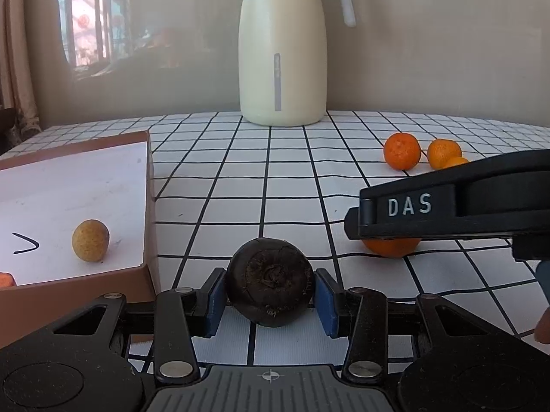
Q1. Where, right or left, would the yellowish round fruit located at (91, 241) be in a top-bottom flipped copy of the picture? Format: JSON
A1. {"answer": "left"}

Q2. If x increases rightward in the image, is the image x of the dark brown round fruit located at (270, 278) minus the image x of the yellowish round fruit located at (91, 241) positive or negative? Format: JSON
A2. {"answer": "positive"}

